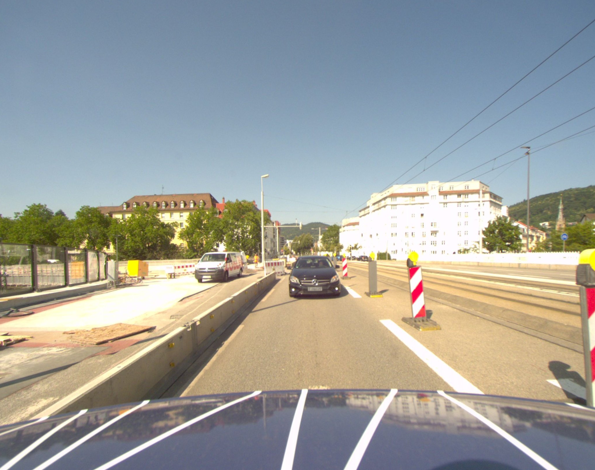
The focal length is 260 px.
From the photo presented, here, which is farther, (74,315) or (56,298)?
(56,298)

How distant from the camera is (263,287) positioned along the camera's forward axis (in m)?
11.1

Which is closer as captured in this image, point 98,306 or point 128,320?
point 128,320

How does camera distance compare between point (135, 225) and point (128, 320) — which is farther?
point (135, 225)

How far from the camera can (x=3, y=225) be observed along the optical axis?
7433 cm

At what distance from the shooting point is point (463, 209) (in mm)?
78296

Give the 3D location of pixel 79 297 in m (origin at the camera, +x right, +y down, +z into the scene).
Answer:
(-9.32, 2.70, 11.40)

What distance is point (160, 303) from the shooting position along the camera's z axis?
396 inches

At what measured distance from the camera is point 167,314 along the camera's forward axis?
8.22 m

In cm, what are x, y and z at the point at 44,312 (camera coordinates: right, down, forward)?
(-799, 247, 842)

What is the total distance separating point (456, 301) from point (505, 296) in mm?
1903

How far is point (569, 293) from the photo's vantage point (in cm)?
829

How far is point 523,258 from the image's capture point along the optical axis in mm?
23494

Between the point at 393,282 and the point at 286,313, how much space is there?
6.87 m

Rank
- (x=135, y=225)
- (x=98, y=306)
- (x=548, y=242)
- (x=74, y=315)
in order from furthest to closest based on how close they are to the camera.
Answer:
1. (x=135, y=225)
2. (x=548, y=242)
3. (x=98, y=306)
4. (x=74, y=315)

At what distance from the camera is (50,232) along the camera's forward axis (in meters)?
75.3

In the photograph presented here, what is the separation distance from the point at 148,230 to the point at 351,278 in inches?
2656

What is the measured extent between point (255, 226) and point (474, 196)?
64268mm

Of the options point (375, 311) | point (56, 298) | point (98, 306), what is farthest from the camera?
point (56, 298)

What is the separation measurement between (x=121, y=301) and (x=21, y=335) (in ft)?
14.7

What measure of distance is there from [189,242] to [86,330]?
7034 cm

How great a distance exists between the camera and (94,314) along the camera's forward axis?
812cm

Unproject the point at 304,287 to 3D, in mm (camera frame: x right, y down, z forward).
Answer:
(239, 1711, 8367)
